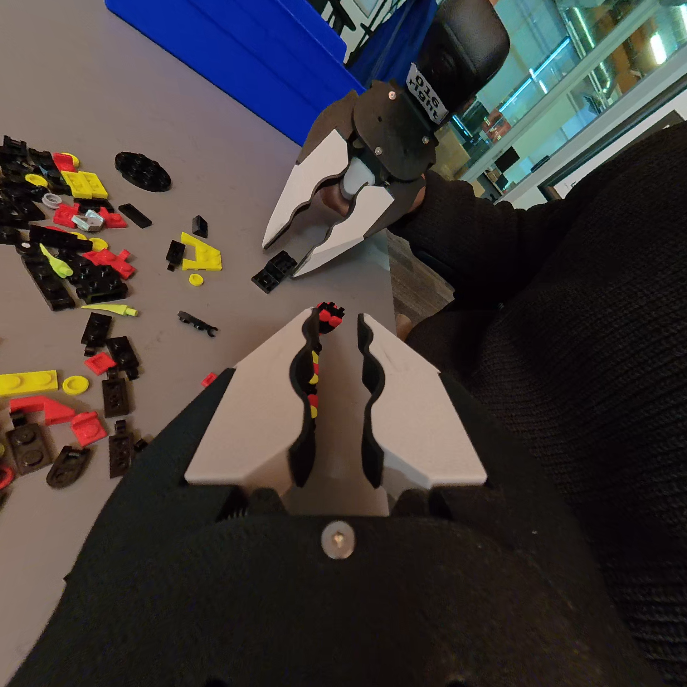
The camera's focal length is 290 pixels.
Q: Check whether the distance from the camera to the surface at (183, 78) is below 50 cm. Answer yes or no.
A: Yes.
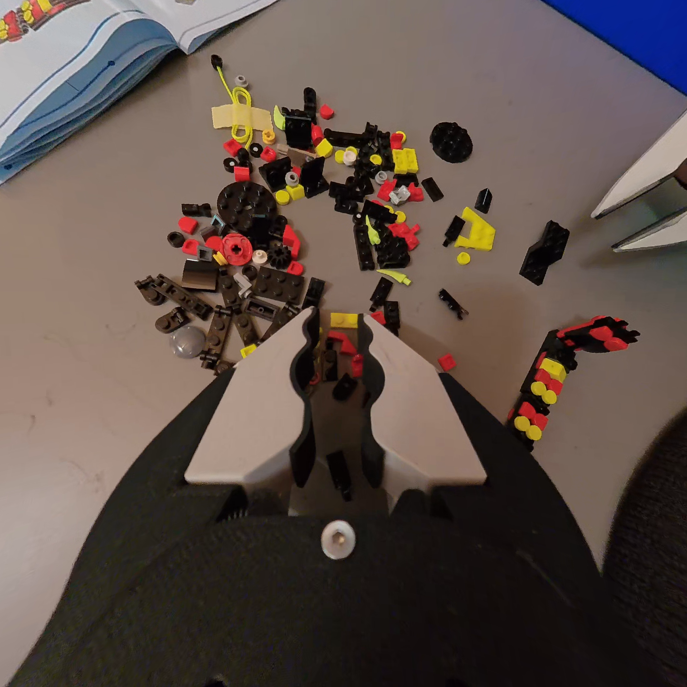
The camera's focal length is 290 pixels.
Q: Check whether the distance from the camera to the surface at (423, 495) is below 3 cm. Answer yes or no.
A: No.
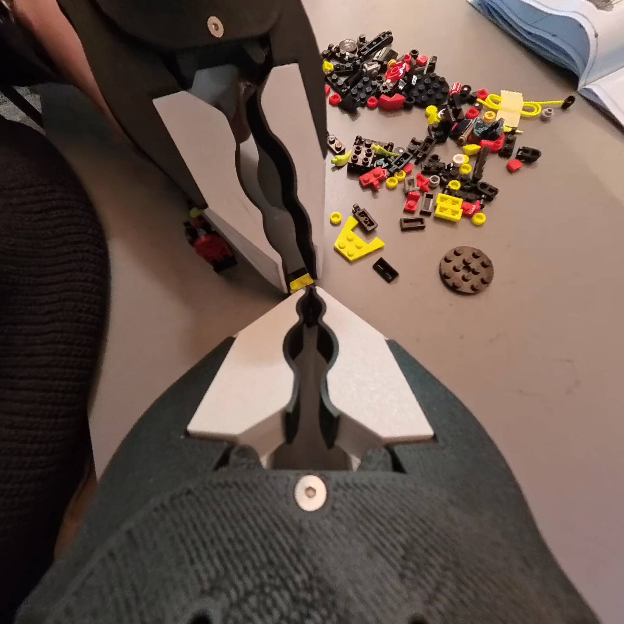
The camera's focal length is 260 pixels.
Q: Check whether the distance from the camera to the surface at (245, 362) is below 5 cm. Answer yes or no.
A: No.
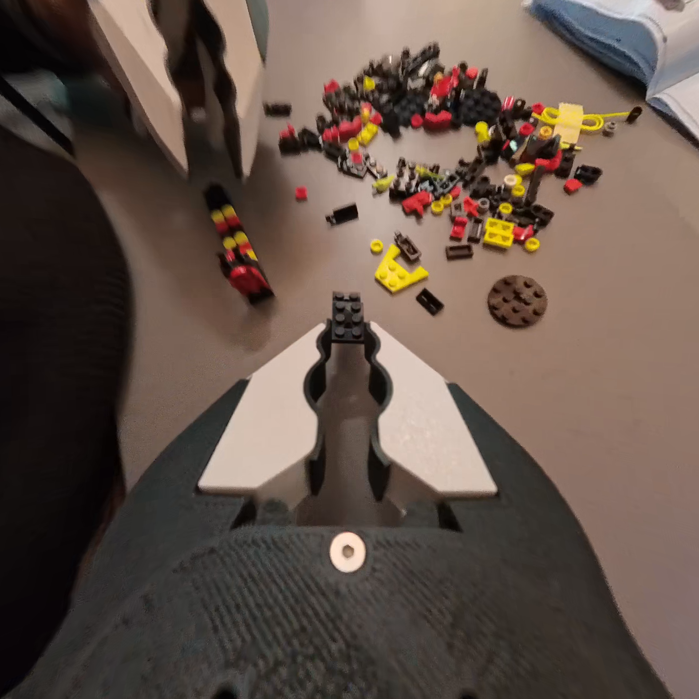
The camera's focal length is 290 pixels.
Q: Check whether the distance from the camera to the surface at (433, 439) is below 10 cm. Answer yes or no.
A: Yes.
